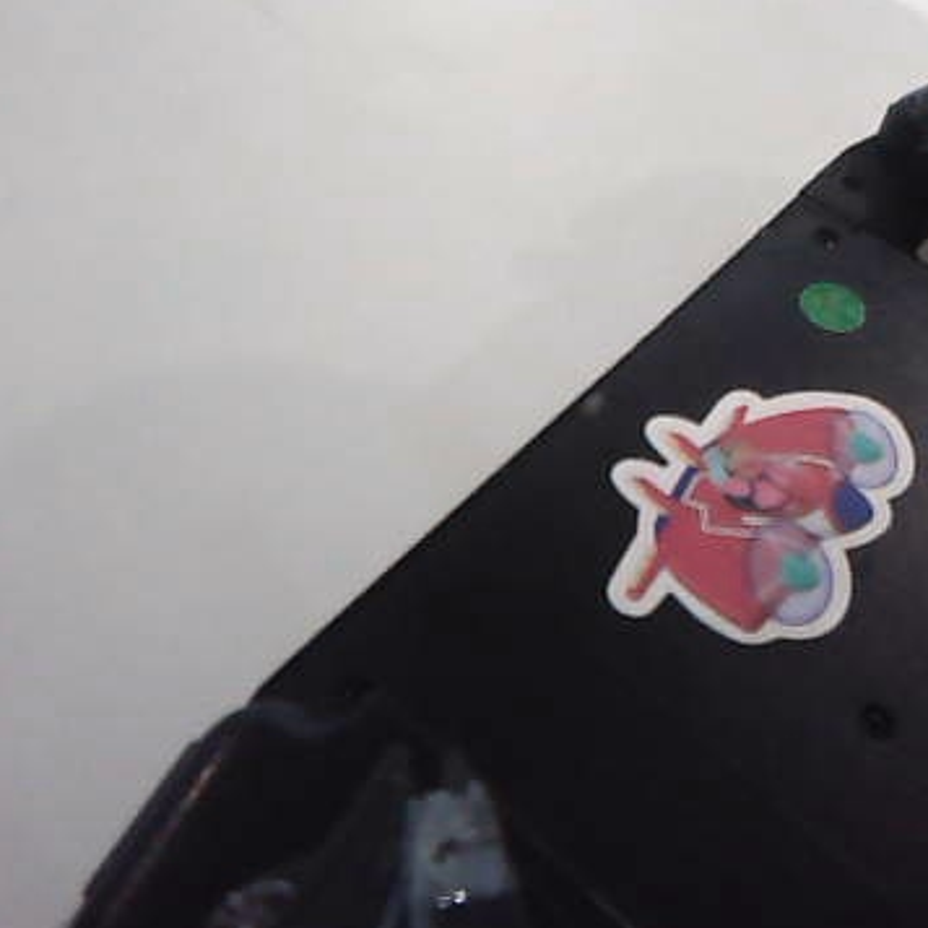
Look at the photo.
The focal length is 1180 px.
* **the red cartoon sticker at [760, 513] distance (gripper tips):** 3.0 inches
